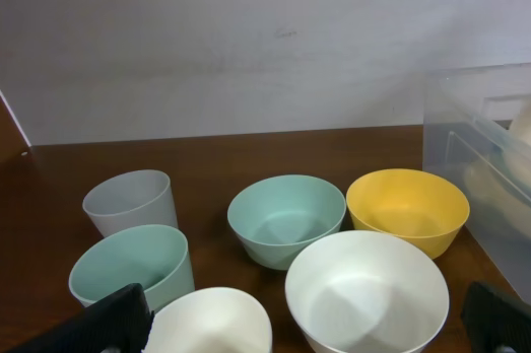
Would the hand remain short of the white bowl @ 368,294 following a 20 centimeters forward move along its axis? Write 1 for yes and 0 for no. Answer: 0
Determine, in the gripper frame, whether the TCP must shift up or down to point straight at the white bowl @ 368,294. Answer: Go down.
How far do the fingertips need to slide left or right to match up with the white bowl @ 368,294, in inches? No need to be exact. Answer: It's 2 inches right.
